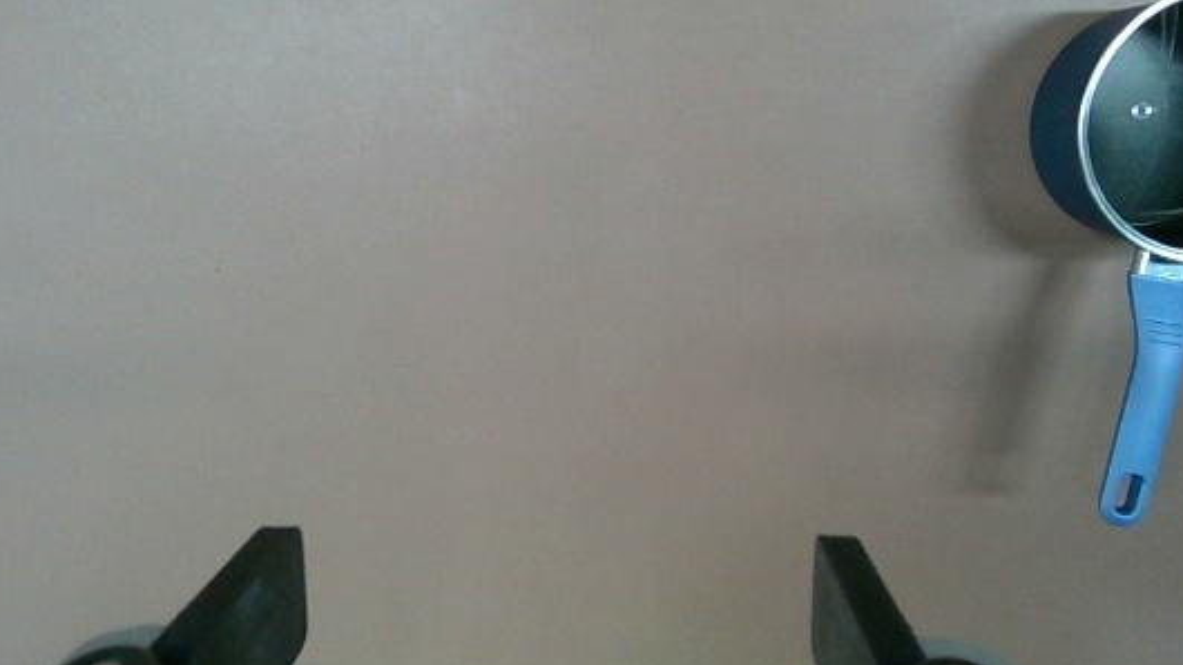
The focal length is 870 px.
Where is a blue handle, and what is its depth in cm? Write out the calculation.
Location: (1159, 286)
Edges: (1130, 525), (1165, 264)
Size in the image = sqrt((1165 - 1130)**2 + (525 - 264)**2) = 263 px
Real size ~ 16.9 cm
Depth = focal length * real size / size in the image = 870 * 16.9 / 263 = 55.9 cm
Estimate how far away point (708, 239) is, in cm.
62.6
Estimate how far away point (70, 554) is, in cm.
69.0
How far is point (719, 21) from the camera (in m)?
0.600
